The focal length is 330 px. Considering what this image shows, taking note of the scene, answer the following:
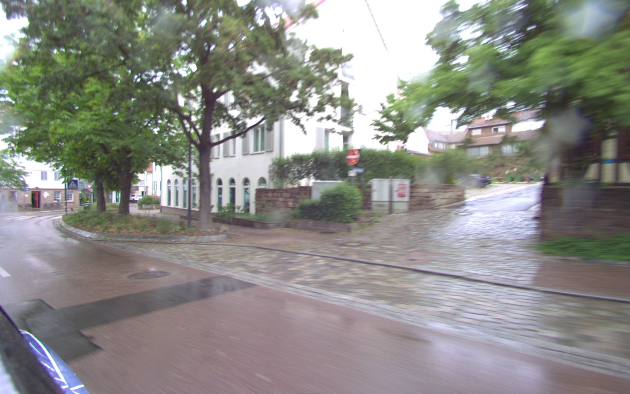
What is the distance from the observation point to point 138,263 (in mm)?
13985

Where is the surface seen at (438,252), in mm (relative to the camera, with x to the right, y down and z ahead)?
(3124, 1332, 7950)

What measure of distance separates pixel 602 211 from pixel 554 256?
1670 mm

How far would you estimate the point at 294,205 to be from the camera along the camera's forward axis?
1583 cm

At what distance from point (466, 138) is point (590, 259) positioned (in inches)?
1842

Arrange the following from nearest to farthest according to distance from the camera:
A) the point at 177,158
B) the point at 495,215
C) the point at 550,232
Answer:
1. the point at 550,232
2. the point at 495,215
3. the point at 177,158

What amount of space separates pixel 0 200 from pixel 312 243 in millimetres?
50067

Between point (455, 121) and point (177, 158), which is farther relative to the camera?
point (177, 158)

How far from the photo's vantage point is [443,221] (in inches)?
492

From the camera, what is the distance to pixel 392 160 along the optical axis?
15630mm

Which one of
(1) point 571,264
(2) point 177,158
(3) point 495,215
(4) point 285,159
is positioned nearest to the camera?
(1) point 571,264

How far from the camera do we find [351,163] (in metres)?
15.0

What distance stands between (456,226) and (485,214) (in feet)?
7.35

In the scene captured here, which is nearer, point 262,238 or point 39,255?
point 39,255

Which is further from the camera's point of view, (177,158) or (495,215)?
(177,158)

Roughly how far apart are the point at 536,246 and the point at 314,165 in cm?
993

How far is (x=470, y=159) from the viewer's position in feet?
157

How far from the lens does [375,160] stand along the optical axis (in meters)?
15.4

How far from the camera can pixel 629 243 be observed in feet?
22.1

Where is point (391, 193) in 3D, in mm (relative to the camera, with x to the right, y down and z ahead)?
(3679, -94, 14864)

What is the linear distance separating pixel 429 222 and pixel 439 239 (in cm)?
279

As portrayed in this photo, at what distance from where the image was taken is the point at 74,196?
47964mm

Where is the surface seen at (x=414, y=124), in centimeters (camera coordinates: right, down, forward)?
(508, -334, 1587)
